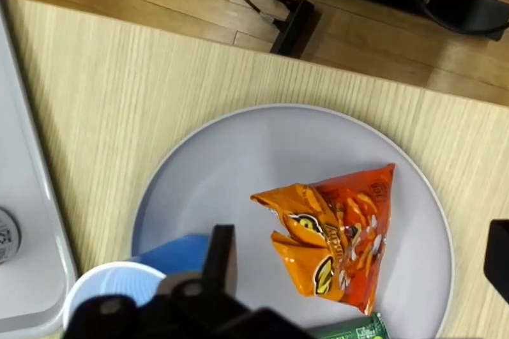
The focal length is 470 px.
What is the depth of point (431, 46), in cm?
102.4
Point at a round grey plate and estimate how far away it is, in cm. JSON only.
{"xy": [273, 146], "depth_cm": 37.7}
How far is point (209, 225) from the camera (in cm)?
39.7
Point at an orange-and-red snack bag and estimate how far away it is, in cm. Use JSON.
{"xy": [333, 211], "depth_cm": 31.9}
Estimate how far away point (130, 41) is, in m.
0.389
